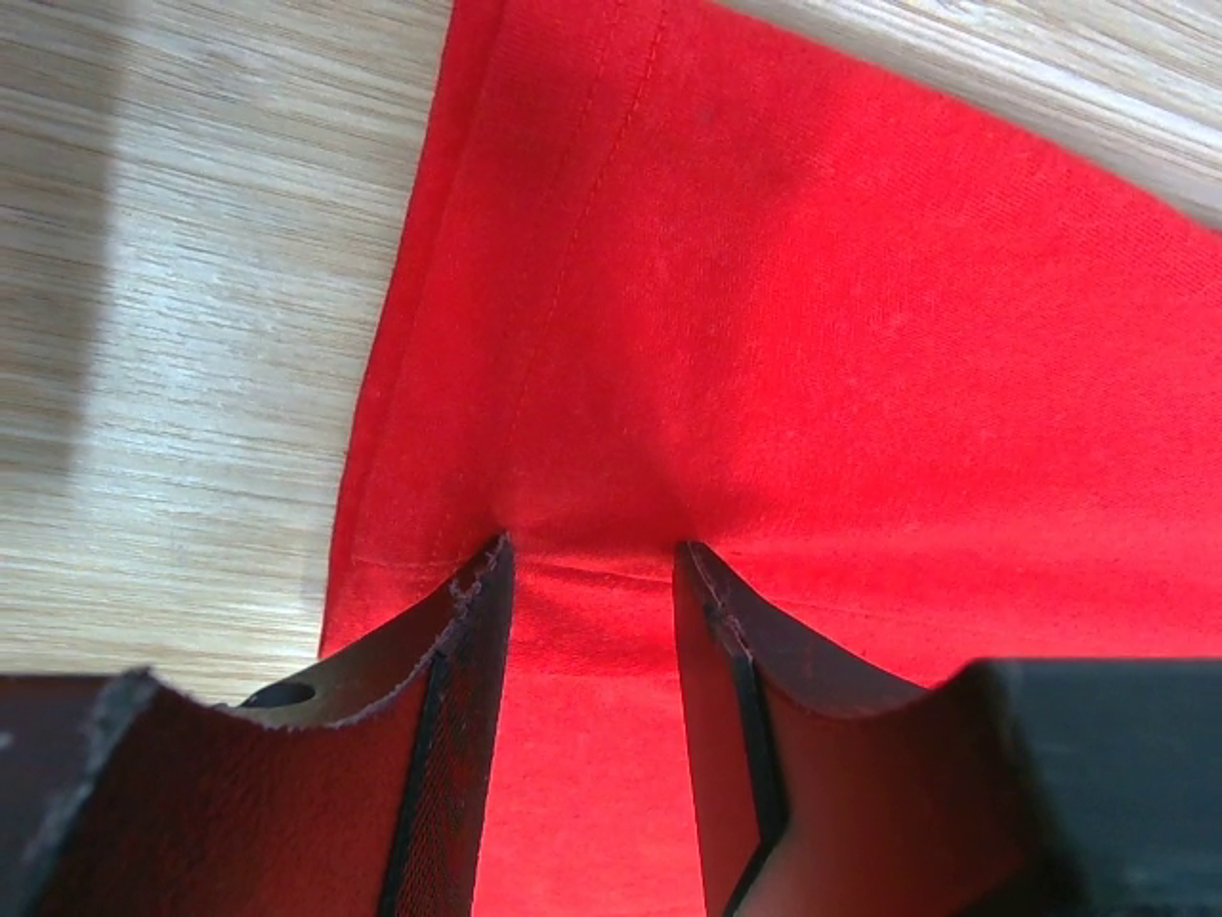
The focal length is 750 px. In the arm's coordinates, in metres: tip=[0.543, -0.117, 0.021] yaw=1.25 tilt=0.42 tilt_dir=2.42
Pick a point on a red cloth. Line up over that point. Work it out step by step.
Red cloth: at (736, 291)
Where the gripper would land: (591, 539)
Gap right in the picture ≈ 0.026 m
Gap up in the picture ≈ 0.051 m
Picture right, in the arm's axes = (cos(yaw), sin(yaw)) = (cos(1.25), sin(1.25)) = (0.315, 0.949)
Picture up, in the arm's axes = (-sin(yaw), cos(yaw)) = (-0.949, 0.315)
Move = gap right · picture right + gap up · picture up = 0.026 · (0.315, 0.949) + 0.051 · (-0.949, 0.315) = (-0.040, 0.041) m
Target = tip + move = (0.543, -0.117) + (-0.040, 0.041) = (0.503, -0.076) m
Distance to move = √((-0.040)² + 0.041²) = 0.057 m
Lined up already (within 0.02 m)? 0.057 ≥ 0.02, so no
